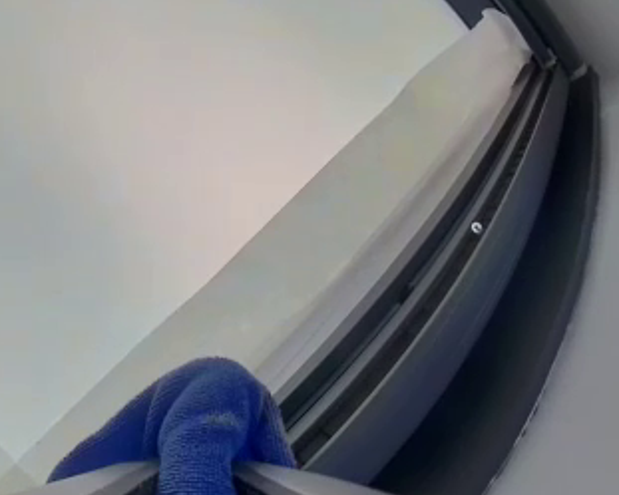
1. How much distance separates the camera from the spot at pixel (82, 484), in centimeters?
Its depth is about 5.1 cm.
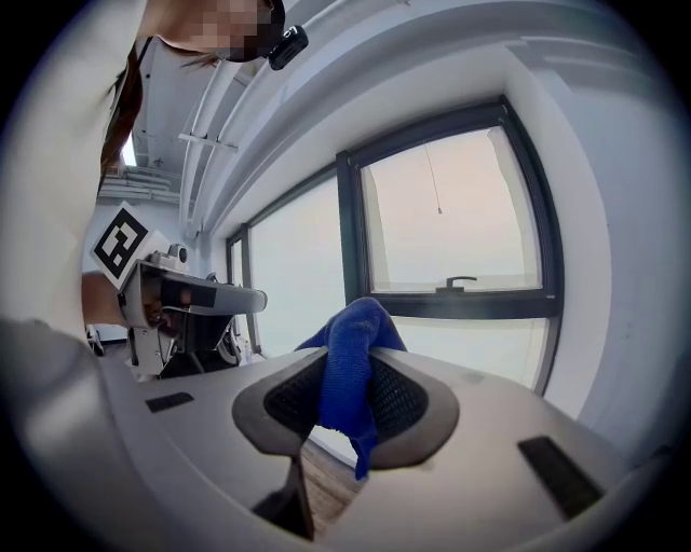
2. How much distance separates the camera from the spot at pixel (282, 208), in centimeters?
Its depth is about 140.5 cm.
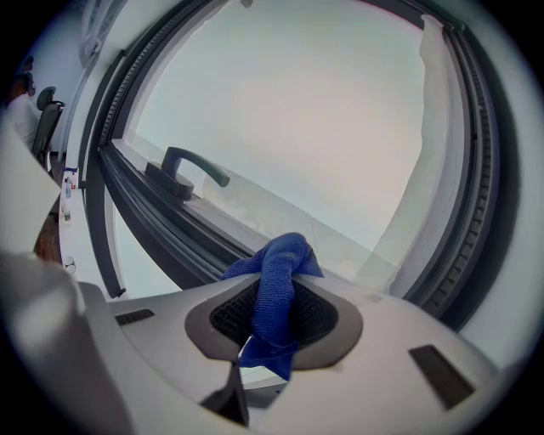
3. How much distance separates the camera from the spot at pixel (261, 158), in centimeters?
Its depth is about 16.0 cm.
